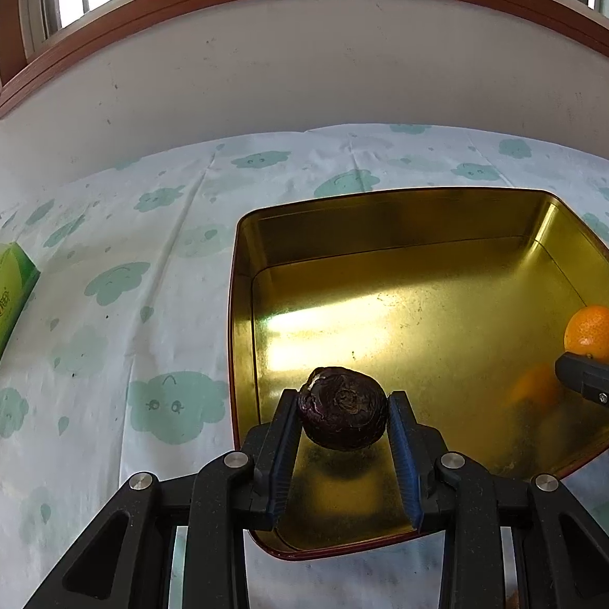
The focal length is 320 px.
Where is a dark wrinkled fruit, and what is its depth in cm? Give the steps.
Position in the image: (342, 403)
Edge pixels: (342, 367), (342, 450)
Apparent span = 450 - 367 = 83 px
Physical span ≈ 2.9 cm
Depth = focal length * physical span / apparent span = 320 * 2.9 / 83 = 11.2 cm
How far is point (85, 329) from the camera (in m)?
0.187
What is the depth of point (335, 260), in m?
0.220
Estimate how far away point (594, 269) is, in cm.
17.7
